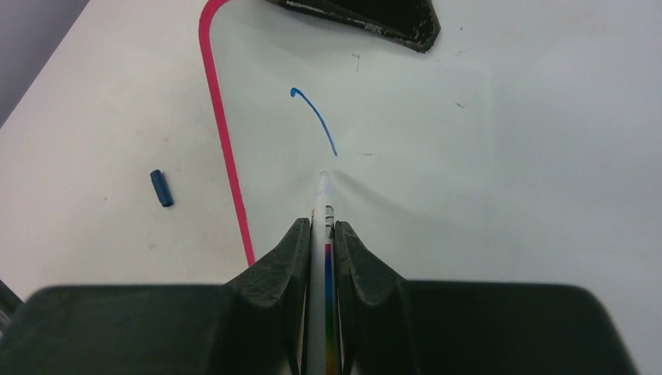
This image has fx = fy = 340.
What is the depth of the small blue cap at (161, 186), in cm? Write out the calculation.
Real size: about 4.4 cm
Opposite edges: (155, 169), (168, 206)
Apparent size = sqrt((168 - 155)^2 + (206 - 169)^2) = 39 px
Distance from the camera = focal length * real size / apparent size = 340 * 4.4 / 39 = 38.4 cm
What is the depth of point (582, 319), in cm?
3.1
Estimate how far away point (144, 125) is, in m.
0.397
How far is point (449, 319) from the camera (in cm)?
3.1
